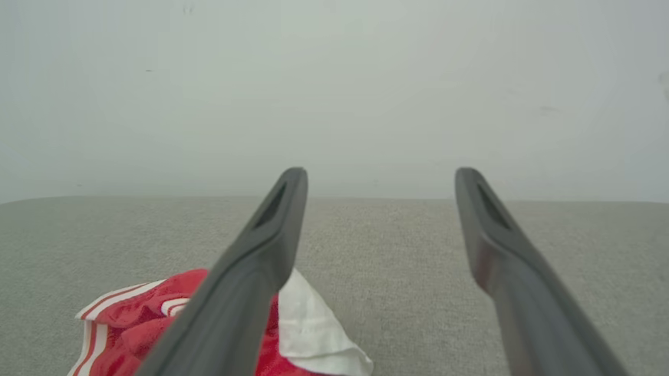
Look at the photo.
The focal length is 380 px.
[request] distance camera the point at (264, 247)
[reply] The point at (264, 247) has a depth from the camera of 8.3 cm.
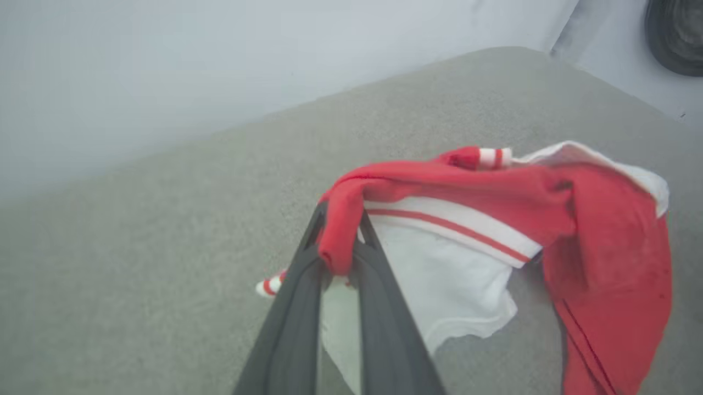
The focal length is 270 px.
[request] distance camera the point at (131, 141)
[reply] The point at (131, 141) has a depth from the camera of 40.1 cm.
